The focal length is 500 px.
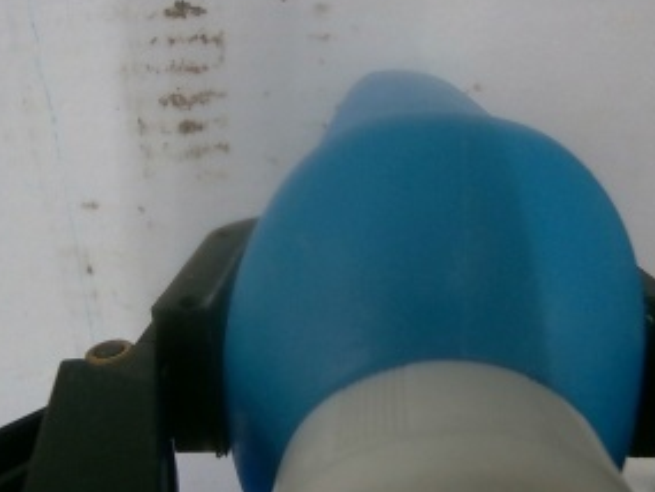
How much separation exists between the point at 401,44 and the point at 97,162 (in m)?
0.139

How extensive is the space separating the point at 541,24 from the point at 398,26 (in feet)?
0.181

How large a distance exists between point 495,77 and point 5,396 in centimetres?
29.0

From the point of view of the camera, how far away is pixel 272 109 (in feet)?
0.682

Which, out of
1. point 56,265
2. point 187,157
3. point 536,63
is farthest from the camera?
point 56,265

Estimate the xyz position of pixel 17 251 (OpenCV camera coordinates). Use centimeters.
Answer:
(-14.6, 0.3, 24.1)

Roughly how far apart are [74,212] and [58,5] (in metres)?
0.087

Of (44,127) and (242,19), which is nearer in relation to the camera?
(242,19)

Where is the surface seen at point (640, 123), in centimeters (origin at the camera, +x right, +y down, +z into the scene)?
(12.8, -5.0, 19.7)

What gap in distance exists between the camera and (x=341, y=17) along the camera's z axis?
0.635ft

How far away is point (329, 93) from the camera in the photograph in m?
0.204

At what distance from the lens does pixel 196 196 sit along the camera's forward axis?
224mm

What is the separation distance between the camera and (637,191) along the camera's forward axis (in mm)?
206

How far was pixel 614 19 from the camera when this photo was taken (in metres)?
0.185

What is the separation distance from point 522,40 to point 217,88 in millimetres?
124

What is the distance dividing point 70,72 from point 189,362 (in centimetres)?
18.3

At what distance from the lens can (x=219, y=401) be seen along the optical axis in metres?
0.077

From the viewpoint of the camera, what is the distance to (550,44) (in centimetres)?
19.0

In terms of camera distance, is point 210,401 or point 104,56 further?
point 104,56

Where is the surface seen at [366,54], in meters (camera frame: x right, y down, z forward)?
(0.016, -0.077, 0.197)

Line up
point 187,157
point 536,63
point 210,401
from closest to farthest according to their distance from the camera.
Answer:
point 210,401 < point 536,63 < point 187,157

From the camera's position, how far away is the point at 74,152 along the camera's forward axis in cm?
22.2

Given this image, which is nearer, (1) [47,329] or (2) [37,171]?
(2) [37,171]
